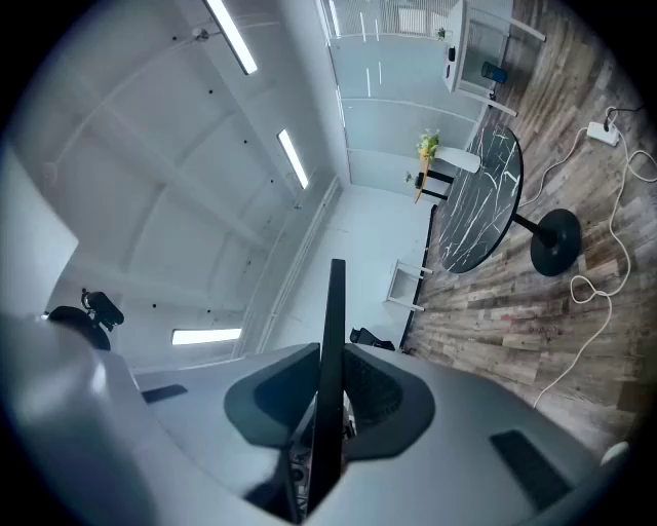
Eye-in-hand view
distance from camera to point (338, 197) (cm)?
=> The depth is 439 centimetres.
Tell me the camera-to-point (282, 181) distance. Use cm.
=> 335 centimetres, roughly.
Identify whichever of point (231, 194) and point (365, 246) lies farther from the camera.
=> Point (365, 246) is further.
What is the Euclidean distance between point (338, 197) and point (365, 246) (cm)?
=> 179 centimetres
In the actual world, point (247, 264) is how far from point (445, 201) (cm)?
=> About 487 centimetres.
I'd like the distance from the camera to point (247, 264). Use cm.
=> I'd estimate 344 centimetres.
